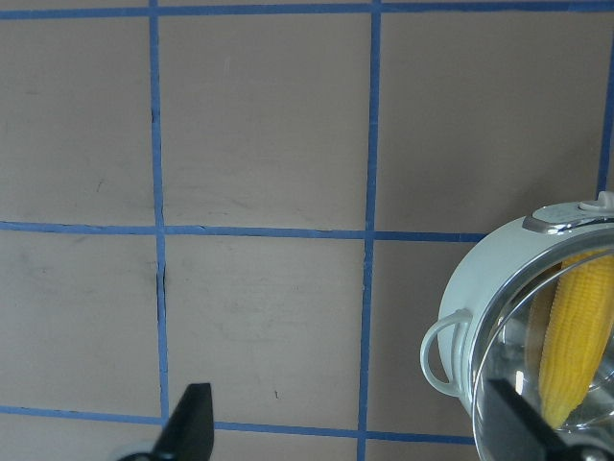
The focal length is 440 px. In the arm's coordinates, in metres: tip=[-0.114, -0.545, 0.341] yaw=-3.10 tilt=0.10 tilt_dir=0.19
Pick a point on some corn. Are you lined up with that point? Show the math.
Corn: pixel (580, 322)
Going straight down, the gripper lands at: (349, 246)
Offset right in the image ≈ 0.206 m
Offset up in the image ≈ -0.054 m
Image right, in the arm's axes = (cos(yaw), sin(yaw)) = (cos(-3.10), sin(-3.10)) = (-0.999, -0.042)
Image up, in the arm's axes = (-sin(yaw), cos(yaw)) = (0.042, -0.999)
Move = offset right × image right + offset up × image up = 0.206 × (-0.999, -0.042) + (-0.054) × (0.042, -0.999) = (-0.208, 0.045) m
New position = tip + move = (-0.114, -0.545) + (-0.208, 0.045) = (-0.322, -0.500) m
Distance to move = √((-0.208)² + 0.045²) = 0.213 m
Lined up (within 0.02 m)? 0.213 ≥ 0.02, so no
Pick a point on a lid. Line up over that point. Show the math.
Lid: pixel (549, 343)
Going straight down, the gripper lands at: (349, 246)
Offset right in the image ≈ 0.190 m
Offset up in the image ≈ -0.082 m
Image right, in the arm's axes = (cos(yaw), sin(yaw)) = (cos(-3.10), sin(-3.10)) = (-0.999, -0.042)
Image up, in the arm's axes = (-sin(yaw), cos(yaw)) = (0.042, -0.999)
Move = offset right × image right + offset up × image up = 0.190 × (-0.999, -0.042) + (-0.082) × (0.042, -0.999) = (-0.193, 0.074) m
New position = tip + move = (-0.114, -0.545) + (-0.193, 0.074) = (-0.307, -0.471) m
Distance to move = √((-0.193)² + 0.074²) = 0.207 m
Lined up before moving (within 0.02 m)? 0.207 ≥ 0.02, so no
